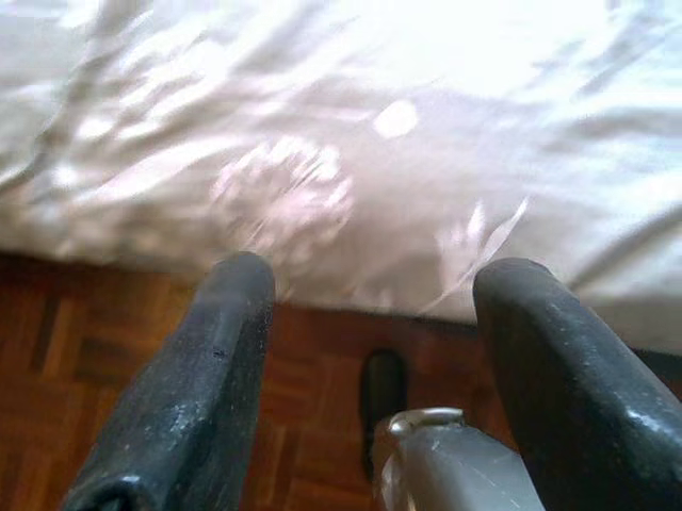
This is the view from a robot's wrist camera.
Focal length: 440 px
3D dist the spot at (265, 212) to the brown parquet floor at (63, 352) ... 26.2 in
camera range to the spot at (30, 158) ... 10.9 in
depth at the spot at (361, 251) ... 10.7 in
the spot at (548, 49) / the spot at (256, 313) distance ... 10.2 in
which nearer the spot at (358, 405) or the spot at (187, 201) ... The spot at (187, 201)
